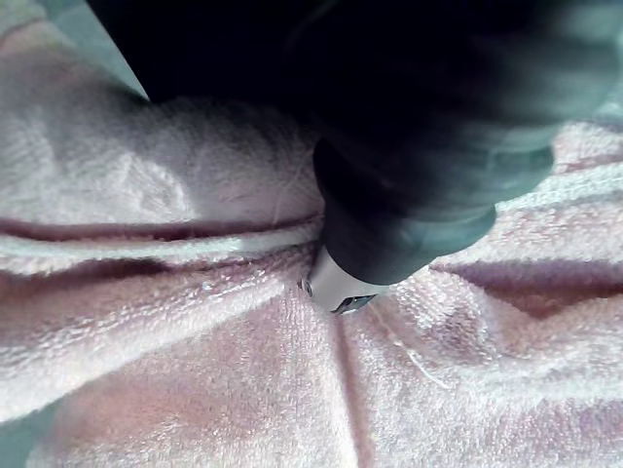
The estimated depth of the point at (477, 422) from the camera is 0.10 m.
The range from the camera to the point at (426, 434) is 0.10 m.
Looking through the camera, the point at (461, 88) is about 0.05 m away.
The distance between the lens and the point at (317, 180) is 0.08 m.
In this image, the depth of the point at (201, 395) is roughly 0.10 m.
The point at (426, 434) and the point at (317, 180) sit about 0.09 m from each other.
The z-distance from the camera to the point at (91, 30) is 0.11 m.
The distance from the camera to the point at (392, 379) is 0.10 m.
